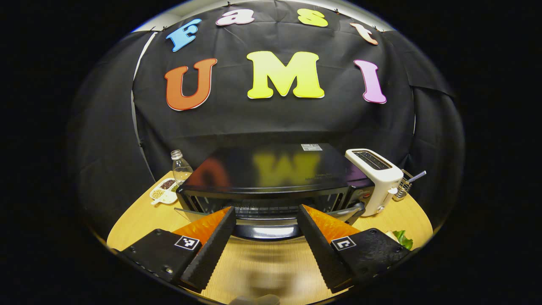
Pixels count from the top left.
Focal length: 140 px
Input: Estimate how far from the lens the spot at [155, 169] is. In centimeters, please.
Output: 58.4 centimeters
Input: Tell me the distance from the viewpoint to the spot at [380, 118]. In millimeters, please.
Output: 490 millimeters
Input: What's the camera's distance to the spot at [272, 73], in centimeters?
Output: 45.6 centimeters
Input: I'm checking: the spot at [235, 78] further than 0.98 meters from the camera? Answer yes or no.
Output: no
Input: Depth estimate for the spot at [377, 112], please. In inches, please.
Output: 18.9 inches
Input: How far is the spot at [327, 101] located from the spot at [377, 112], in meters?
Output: 0.301 meters
